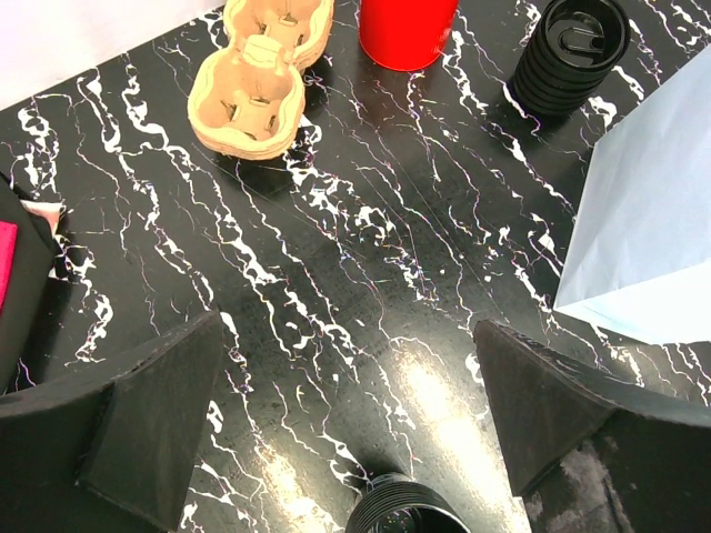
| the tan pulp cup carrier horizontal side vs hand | left |
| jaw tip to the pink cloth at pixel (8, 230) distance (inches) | 16.0 |
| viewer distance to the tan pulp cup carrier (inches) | 18.1 |
